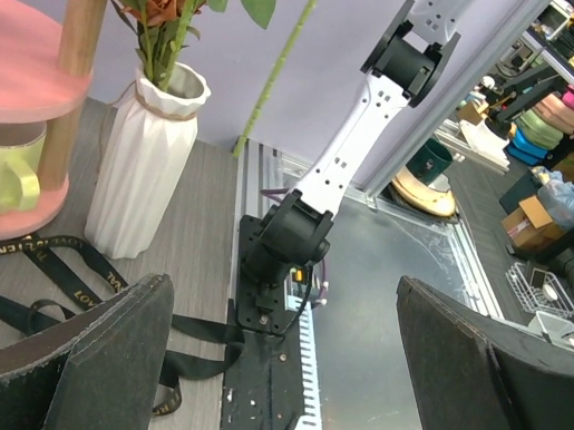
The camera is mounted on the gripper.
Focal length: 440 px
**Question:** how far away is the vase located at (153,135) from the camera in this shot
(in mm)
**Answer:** 409 millimeters

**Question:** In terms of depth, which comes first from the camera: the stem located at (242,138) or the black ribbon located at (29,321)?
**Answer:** the black ribbon

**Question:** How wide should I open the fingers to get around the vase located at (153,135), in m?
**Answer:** 0.076 meters

